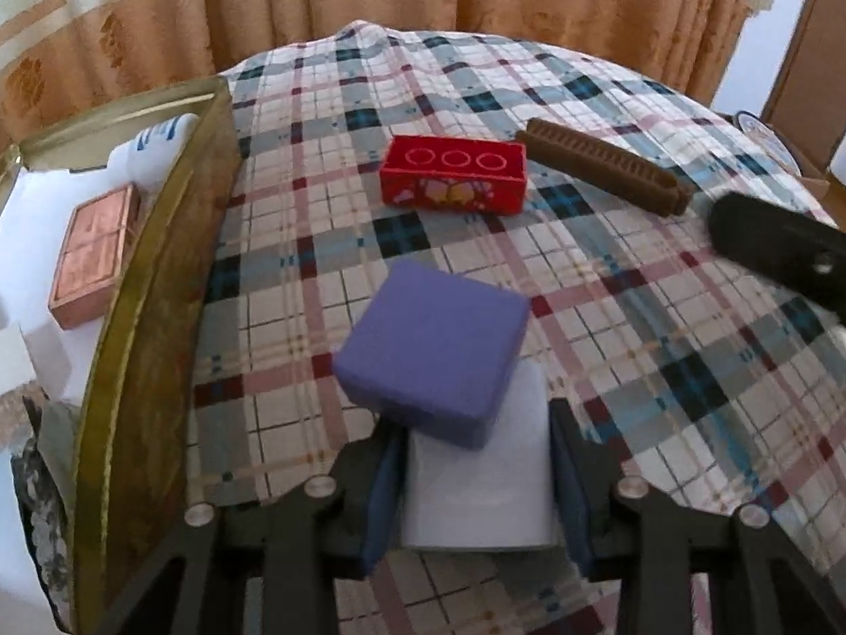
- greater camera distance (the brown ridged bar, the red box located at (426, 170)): brown ridged bar
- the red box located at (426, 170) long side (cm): 6
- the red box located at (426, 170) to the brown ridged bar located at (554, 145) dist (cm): 7
